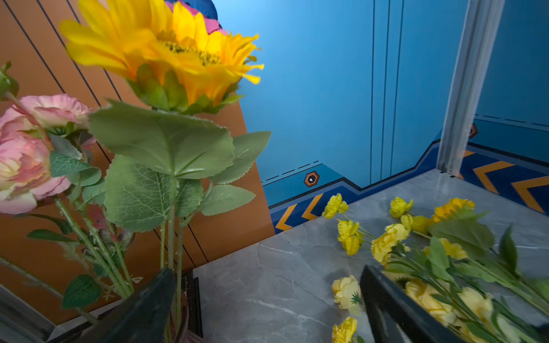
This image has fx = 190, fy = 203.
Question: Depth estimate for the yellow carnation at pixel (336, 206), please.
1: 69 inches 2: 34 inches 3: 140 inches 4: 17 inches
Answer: 4

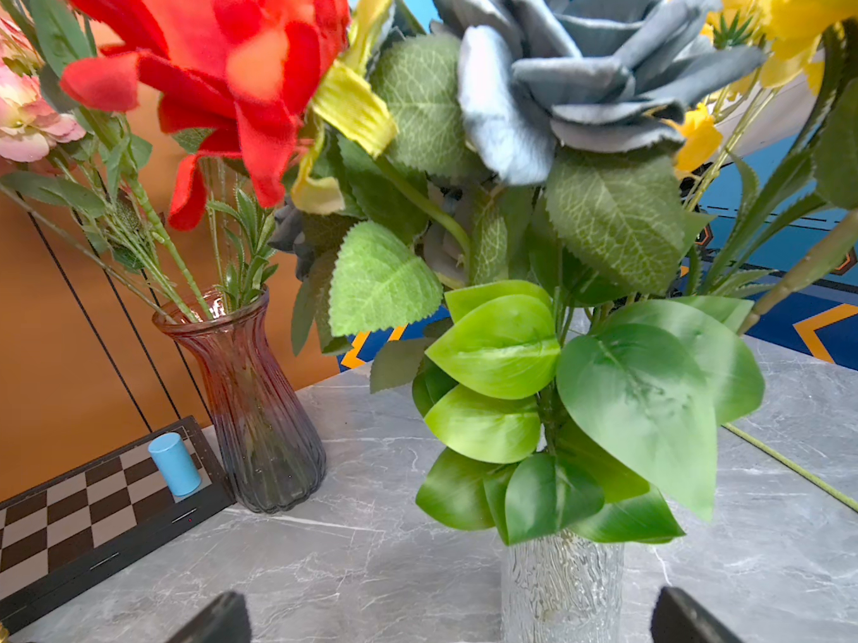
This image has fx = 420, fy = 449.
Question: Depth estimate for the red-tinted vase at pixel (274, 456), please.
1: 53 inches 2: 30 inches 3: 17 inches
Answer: 3

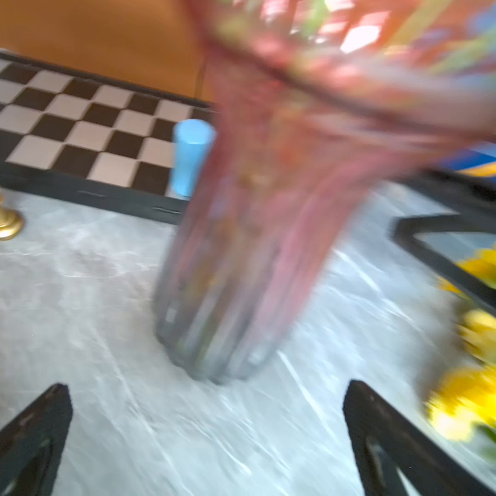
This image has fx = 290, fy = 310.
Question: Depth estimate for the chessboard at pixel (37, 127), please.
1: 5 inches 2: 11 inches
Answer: 2

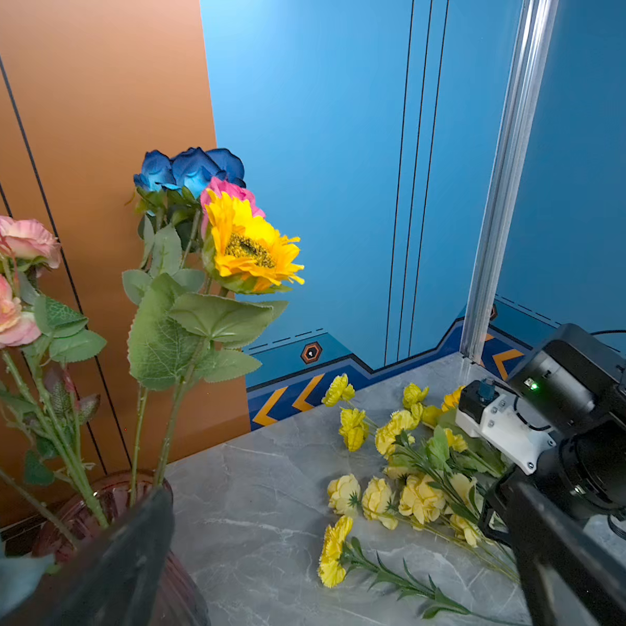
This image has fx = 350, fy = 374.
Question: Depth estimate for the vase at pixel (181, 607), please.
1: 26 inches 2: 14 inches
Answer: 2

